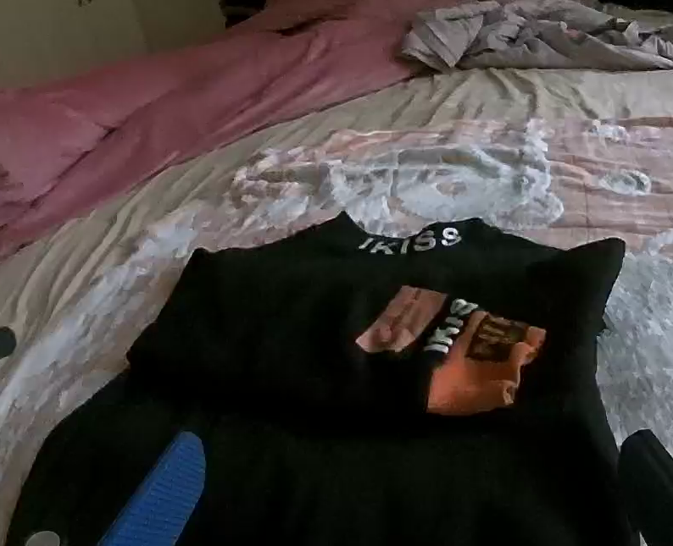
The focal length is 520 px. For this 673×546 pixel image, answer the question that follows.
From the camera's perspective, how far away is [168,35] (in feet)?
8.625

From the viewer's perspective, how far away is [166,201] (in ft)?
2.668

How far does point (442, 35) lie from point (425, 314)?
85.5cm

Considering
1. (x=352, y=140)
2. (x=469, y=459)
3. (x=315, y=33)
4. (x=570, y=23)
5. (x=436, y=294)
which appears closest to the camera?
(x=469, y=459)

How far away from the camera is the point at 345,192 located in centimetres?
61.4

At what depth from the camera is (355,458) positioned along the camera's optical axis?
28.3 cm

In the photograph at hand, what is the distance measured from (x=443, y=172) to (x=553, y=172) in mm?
127

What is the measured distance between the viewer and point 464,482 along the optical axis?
0.250 metres

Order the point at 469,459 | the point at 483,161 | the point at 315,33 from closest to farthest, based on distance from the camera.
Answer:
the point at 469,459 < the point at 483,161 < the point at 315,33

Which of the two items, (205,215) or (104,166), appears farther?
(104,166)

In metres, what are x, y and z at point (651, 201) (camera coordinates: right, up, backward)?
(0.305, 0.074, -0.440)

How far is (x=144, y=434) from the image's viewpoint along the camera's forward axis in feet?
1.113

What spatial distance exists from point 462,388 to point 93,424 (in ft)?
0.890

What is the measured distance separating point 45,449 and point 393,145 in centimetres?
56.7

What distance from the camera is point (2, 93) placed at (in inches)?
32.44

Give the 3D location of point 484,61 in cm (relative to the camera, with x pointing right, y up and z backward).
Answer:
(29.9, 45.1, -100.2)

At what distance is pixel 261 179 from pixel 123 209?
0.293 m

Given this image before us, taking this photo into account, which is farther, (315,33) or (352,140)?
(315,33)

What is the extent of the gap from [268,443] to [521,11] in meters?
1.094

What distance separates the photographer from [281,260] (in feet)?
1.599

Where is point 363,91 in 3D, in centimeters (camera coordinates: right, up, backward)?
(4.8, 37.6, -103.5)

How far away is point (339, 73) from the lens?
3.374 ft

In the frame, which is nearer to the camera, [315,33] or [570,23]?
[570,23]
